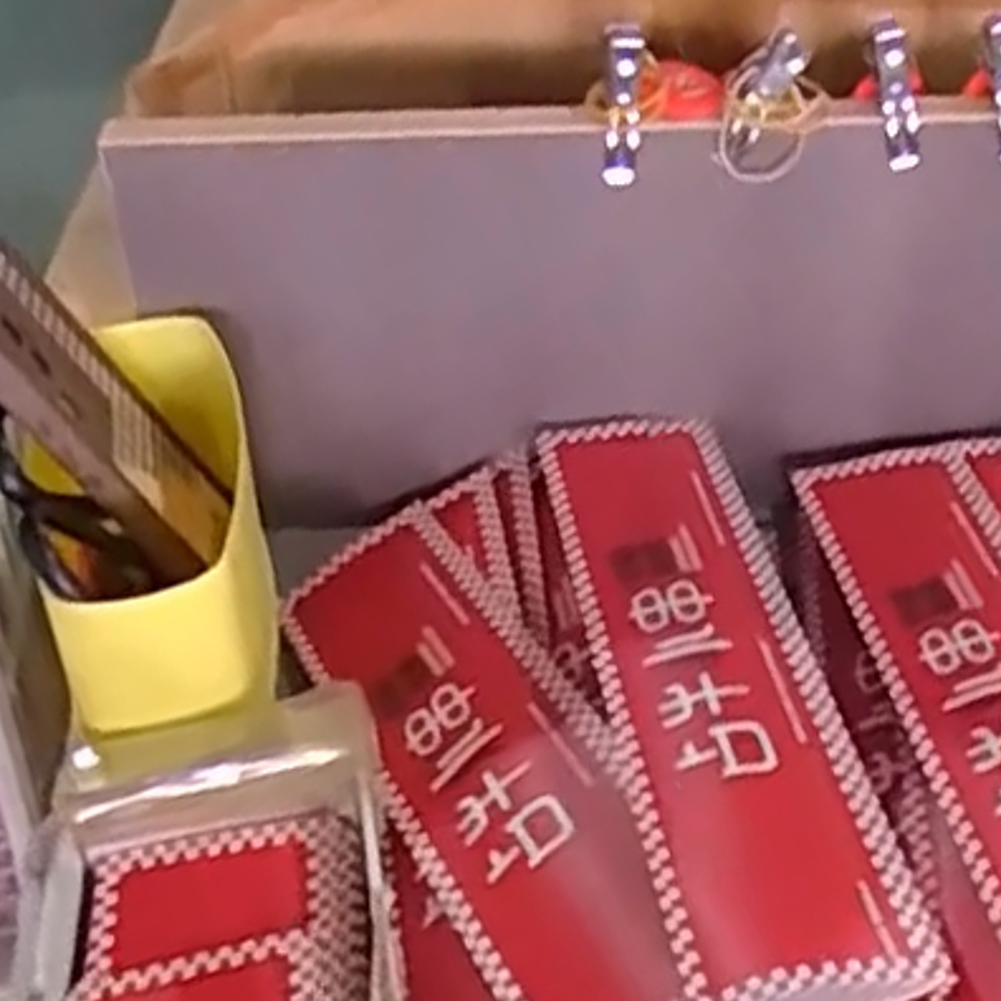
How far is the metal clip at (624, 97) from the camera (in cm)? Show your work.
Edge pixels: (627, 25), (622, 188)
Real span ≈ 6.2 cm
Span in the image = √((627 − 622)² + (188 − 25)²) = 163 px
Focal length ≈ 1460 px
Distance from the camera = focal length × real span ÷ span in the image = 1460 × 6.2 ÷ 163 = 55.5 cm
